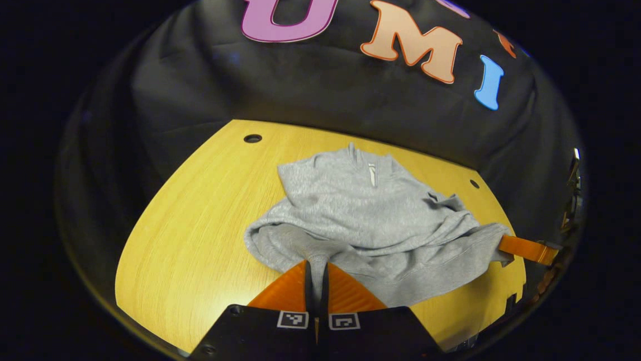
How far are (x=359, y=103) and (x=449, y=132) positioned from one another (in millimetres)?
353

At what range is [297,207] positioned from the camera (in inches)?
10.73

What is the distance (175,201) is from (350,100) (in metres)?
0.538

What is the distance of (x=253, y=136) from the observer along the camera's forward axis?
1.600ft

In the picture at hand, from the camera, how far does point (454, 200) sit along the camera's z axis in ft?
0.930

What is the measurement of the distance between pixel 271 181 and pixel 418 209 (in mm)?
298

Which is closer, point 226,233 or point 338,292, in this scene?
point 338,292

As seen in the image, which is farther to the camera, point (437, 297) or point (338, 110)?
point (338, 110)

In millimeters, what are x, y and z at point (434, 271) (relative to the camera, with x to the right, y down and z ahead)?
(173, 151, 195)

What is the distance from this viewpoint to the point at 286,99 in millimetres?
494

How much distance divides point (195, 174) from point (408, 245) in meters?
0.448

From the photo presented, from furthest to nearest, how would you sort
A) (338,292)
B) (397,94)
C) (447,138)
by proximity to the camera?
(447,138)
(397,94)
(338,292)

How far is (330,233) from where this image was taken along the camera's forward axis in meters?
0.240

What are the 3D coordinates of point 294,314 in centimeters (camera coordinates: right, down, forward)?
(-1.3, 7.2, 6.1)

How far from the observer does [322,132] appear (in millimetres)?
559

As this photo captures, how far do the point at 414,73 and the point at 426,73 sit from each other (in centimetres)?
4.3

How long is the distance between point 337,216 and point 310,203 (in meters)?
0.048

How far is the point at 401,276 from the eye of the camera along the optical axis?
19.5cm

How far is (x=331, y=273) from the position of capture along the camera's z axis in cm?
11.7

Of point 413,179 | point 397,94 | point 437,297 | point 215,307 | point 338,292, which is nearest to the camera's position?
point 338,292

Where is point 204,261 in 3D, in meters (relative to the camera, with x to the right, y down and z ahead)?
(-0.174, 0.134, 0.199)

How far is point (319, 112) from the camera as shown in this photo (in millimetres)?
524

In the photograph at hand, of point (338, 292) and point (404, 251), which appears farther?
point (404, 251)
